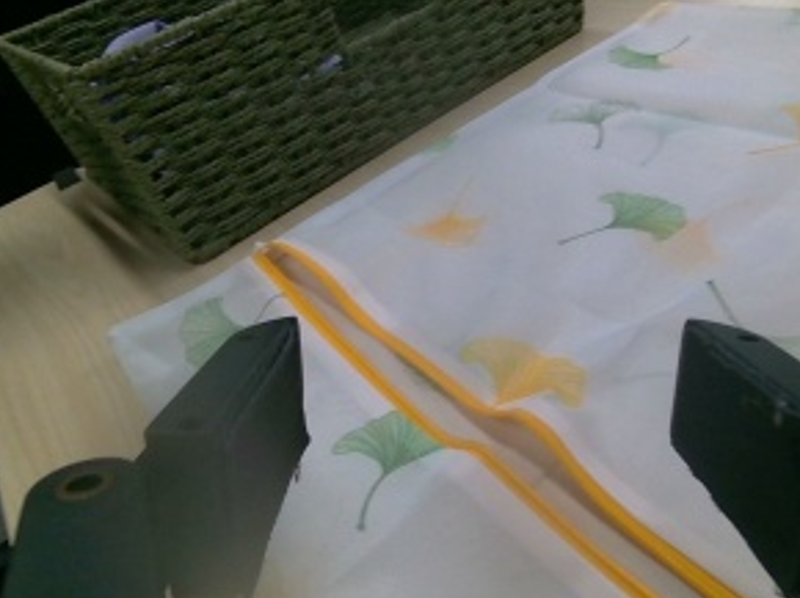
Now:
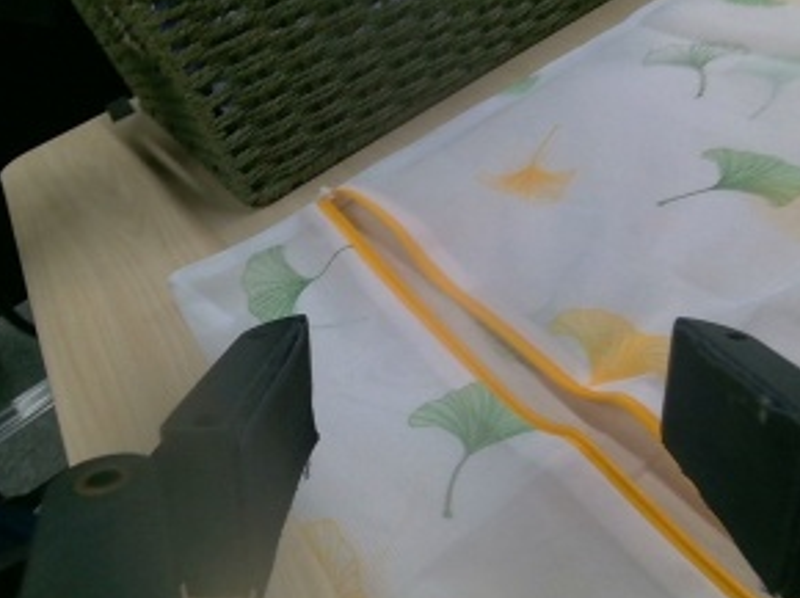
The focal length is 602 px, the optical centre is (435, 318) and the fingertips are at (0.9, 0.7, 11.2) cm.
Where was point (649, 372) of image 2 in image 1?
[547, 390]
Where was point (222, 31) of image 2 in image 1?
[158, 104]
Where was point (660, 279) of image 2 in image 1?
[558, 308]
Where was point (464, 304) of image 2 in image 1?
[386, 341]
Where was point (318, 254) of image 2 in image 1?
[253, 304]
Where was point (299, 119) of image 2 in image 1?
[235, 181]
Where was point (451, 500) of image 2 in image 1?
[365, 515]
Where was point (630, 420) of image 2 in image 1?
[530, 433]
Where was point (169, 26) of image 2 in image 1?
[108, 100]
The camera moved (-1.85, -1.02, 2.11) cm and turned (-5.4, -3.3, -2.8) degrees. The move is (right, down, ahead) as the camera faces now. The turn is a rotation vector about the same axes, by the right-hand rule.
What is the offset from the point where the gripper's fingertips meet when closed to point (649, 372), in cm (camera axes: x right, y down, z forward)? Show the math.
Match in image 1: (547, 390)
Lens distortion: small
Corrected for the turn = (547, 390) rotated by (5.4, 3.3, 2.8) degrees = (580, 340)
Shift in x = 580 - 649 = -69 px
Pixels from centre = 580 - 435 = 145 px
Depth = (focal length × move right - pixels from centre × move ahead) / shift = (602 × (-1.85) - 145 × 2.11) / (-69) = (-1113.7 - 305.95) / (-69) = -1419.65 / (-69) = 20.6 cm
Right of the camera = (x - centre x) × depth / focal length = (649 - 435) × 20.6 / 602 = 7.3 cm
Down from the camera = (y - centre y) × depth / focal length = (372 - 318) × 20.6 / 602 = 1.8 cm
From the fingertips = (right, down, depth) - fingertips = (7.3, 1.8, 20.6) - (0.9, 0.7, 11.2) = (6.4, 1.1, 9.4) cm
Is that point where the fingertips would close? no
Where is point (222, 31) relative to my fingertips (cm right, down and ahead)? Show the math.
Match in image 1: (158, 104)
Lens distortion: small
Corrected for the turn = (158, 104) rotated by (5.4, 3.3, 2.8) degrees = (201, 31)
Shift in x = 201 - 222 = -21 px
Pixels from centre = 201 - 435 = -234 px
Depth = (focal length × move right - pixels from centre × move ahead) / shift = (602 × (-1.85) - (-234) × 2.11) / (-21) = (-1113.7 - (-493.74)) / (-21) = -619.96 / (-21) = 29.5 cm
Right of the camera ≈ -10.6 cm
Down from the camera ≈ -14.2 cm
From the fingertips = (right, down, depth) - fingertips = (-10.6, -14.2, 29.5) - (0.9, 0.7, 11.2) = (-11.5, -14.9, 18.3) cm
Is that point where the fingertips would close? no
